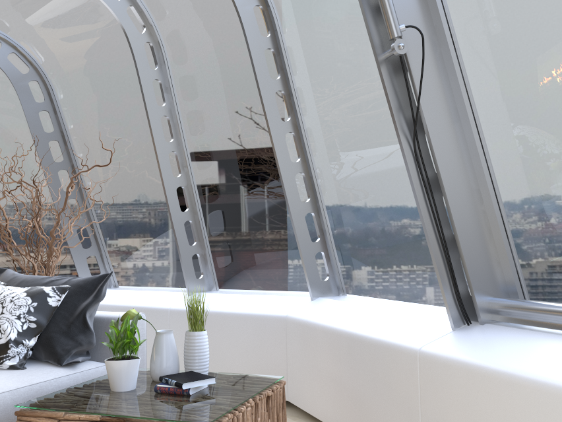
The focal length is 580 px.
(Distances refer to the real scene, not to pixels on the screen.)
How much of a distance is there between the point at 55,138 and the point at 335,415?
12.9ft

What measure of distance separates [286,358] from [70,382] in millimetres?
1430

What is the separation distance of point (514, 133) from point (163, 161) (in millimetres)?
3004

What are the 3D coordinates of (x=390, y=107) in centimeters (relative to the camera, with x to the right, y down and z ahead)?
(49, -47, 264)

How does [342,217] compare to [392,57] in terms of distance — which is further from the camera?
[342,217]

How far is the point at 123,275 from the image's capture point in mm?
5810

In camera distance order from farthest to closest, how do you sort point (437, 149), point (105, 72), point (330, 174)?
point (105, 72) → point (330, 174) → point (437, 149)

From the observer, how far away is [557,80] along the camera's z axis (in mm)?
2201

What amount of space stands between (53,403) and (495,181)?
2.21 metres

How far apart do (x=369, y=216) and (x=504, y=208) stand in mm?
1169

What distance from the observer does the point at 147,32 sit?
4683 millimetres

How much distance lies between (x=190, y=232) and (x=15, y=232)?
1.74 meters

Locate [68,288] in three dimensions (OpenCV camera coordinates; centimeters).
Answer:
(-130, 47, 357)

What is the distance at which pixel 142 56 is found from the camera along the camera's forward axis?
4.63 metres

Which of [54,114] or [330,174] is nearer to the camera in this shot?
[330,174]

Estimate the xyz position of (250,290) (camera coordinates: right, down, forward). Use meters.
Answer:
(-0.26, 0.66, 4.91)

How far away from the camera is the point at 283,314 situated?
13.3 feet

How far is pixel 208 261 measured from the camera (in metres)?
5.07

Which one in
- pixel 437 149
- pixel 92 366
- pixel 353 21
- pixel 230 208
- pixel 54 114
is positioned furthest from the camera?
pixel 54 114

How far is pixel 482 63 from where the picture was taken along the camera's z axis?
8.23 feet

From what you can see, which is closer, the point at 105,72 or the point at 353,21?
the point at 353,21

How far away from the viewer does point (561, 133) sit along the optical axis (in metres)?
2.25

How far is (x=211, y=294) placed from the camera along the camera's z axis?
483 cm
